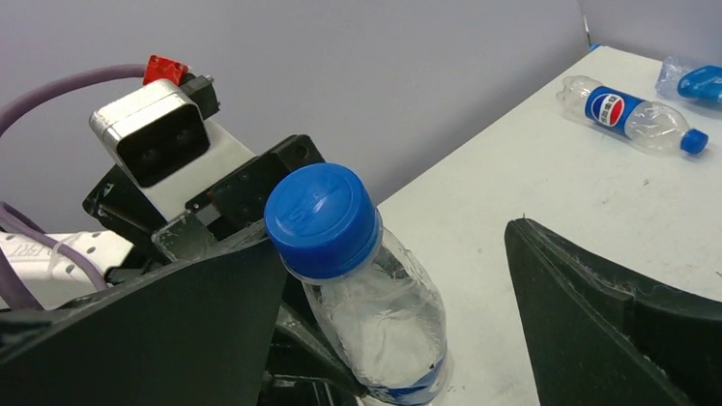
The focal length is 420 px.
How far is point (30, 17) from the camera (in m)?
0.49
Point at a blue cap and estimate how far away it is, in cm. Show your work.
Position in the image: (320, 210)
Endpoints: (296, 170), (346, 271)
Size in pixels = √((346 - 296)² + (271 - 170)²) = 113 px
Physical size ≈ 3.3 cm
Depth = focal length · physical size / size in pixels = 420 · 3.3 / 113 = 12.3 cm
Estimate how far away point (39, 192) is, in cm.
57.7
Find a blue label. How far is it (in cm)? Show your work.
Position in the image: (610, 103)
Endpoints: (587, 98), (628, 115)
Size in pixels = √((628 - 587)² + (115 - 98)²) = 44 px
Physical size ≈ 6.7 cm
Depth = focal length · physical size / size in pixels = 420 · 6.7 / 44 = 64.0 cm
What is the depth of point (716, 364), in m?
0.05
